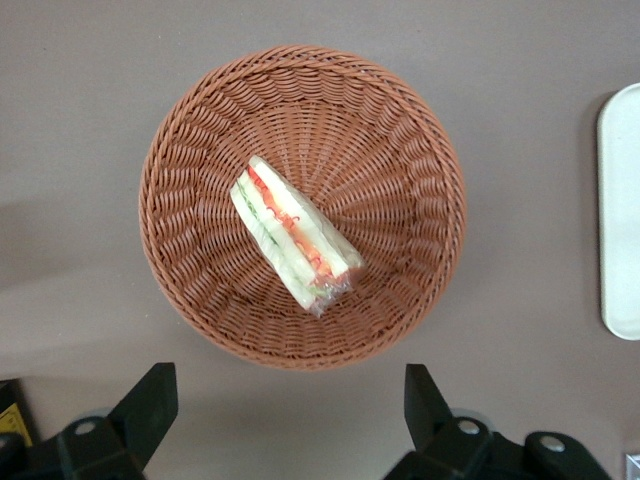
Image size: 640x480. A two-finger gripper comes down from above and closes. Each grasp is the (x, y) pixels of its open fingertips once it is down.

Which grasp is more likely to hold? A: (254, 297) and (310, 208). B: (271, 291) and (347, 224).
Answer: B

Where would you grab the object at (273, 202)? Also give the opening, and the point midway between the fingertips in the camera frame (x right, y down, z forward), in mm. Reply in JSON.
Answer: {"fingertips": [[269, 287], [337, 213]], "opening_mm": 82, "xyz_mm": [-16, 5, 306]}

